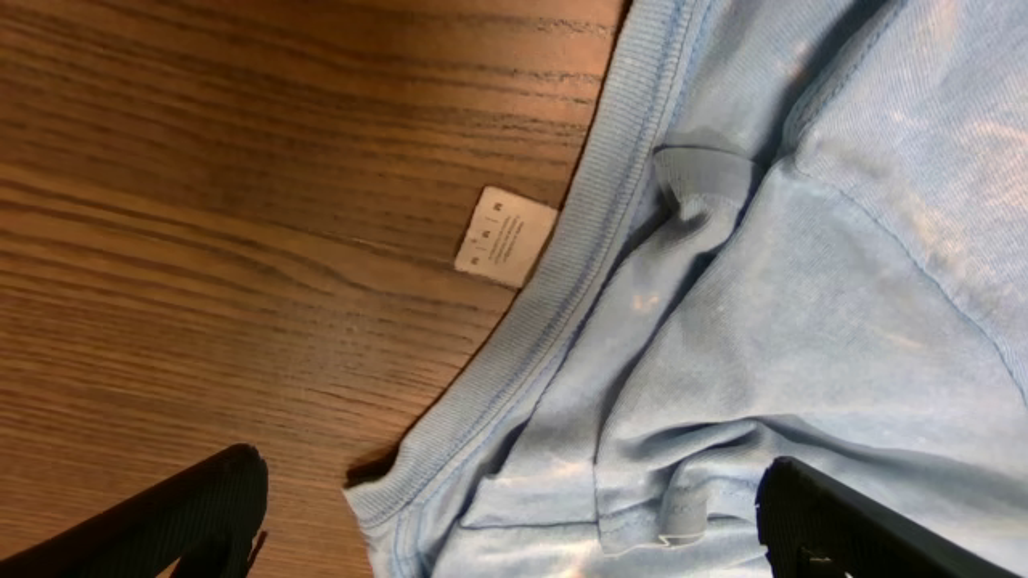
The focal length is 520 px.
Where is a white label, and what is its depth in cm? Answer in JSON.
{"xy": [511, 222], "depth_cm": 15.1}
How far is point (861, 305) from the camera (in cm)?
16.5
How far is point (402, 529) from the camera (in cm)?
19.3
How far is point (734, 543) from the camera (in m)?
0.213
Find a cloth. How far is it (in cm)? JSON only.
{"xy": [768, 312], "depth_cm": 16.2}
